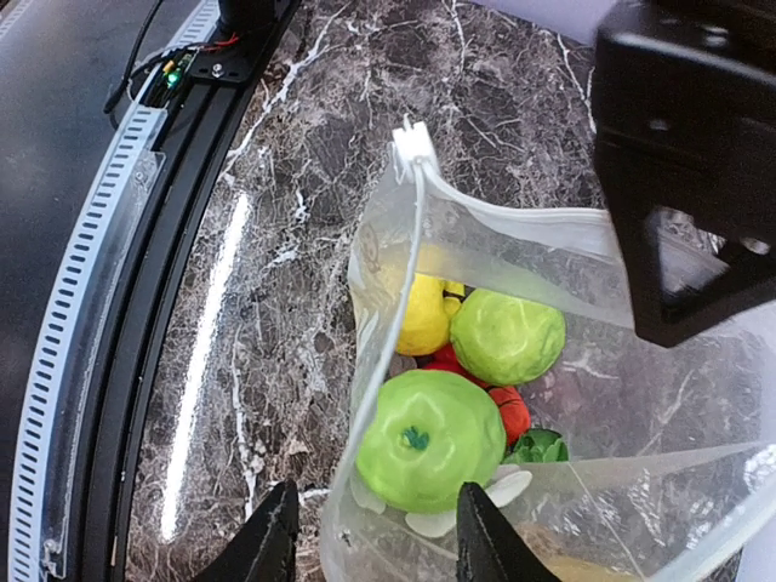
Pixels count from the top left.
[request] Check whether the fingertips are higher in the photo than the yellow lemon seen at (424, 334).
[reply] No.
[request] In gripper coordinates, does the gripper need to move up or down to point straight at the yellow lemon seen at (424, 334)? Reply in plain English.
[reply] To aim directly at the yellow lemon seen at (424, 334), the end effector must shift, in its own frame, down.
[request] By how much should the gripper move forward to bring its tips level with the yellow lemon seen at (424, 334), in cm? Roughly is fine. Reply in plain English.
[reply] Measured along the approach axis, the fingertips are short of the yellow lemon seen at (424, 334) by 14 centimeters.
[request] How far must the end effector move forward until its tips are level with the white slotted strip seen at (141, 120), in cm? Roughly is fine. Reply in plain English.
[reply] To be level with the white slotted strip seen at (141, 120), the gripper must still advance 33 centimeters.
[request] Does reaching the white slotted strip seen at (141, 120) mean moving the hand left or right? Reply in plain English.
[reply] To line up with the white slotted strip seen at (141, 120), the gripper must shift left.
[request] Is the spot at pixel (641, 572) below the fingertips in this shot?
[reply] Yes.
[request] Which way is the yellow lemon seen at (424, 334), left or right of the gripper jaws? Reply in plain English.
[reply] With respect to the fingers, the yellow lemon seen at (424, 334) is located on the right.
